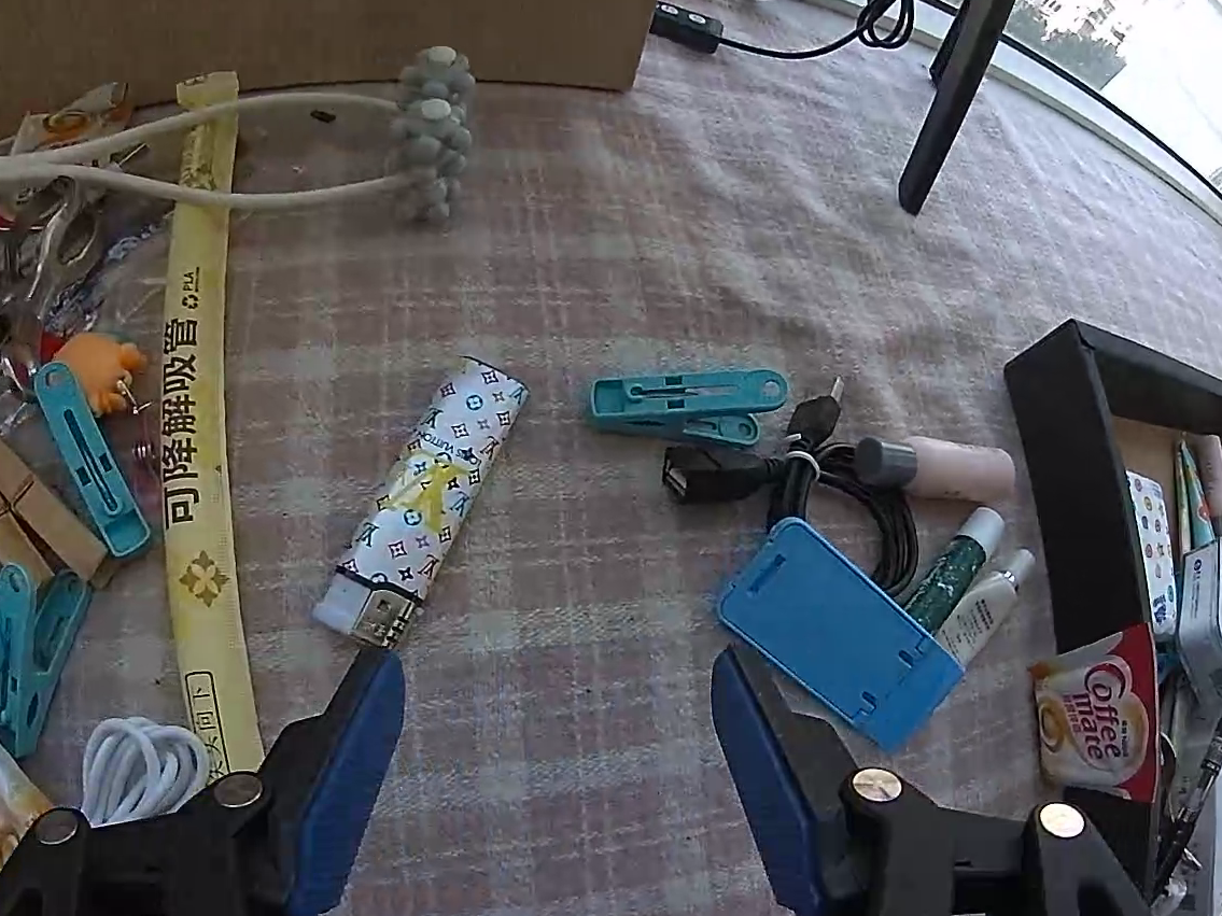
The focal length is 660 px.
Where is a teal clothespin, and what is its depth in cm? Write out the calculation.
Pixel: (700, 407)
Edges: (588, 415), (779, 406)
Apparent size = √((779 − 588)² + (415 − 406)²) = 191 px
True size ≈ 5.3 cm
Distance from the camera = focal length × true size / apparent size = 660 × 5.3 / 191 = 18.3 cm
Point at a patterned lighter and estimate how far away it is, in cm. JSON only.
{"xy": [389, 567], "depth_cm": 15.6}
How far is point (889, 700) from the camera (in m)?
0.174
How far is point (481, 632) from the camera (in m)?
0.165
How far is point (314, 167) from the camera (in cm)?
19.7
